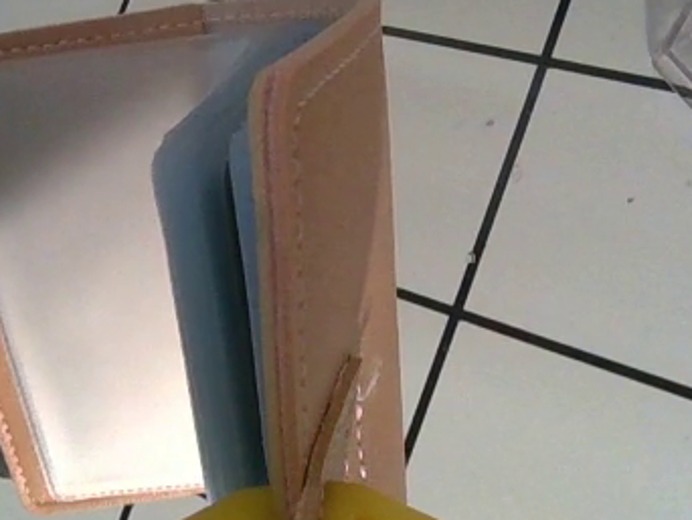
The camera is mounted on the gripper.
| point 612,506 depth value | 27 cm |
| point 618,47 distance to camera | 30 cm |
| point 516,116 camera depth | 30 cm |
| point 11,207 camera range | 15 cm |
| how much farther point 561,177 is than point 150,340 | 13 cm |
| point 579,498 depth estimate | 27 cm |
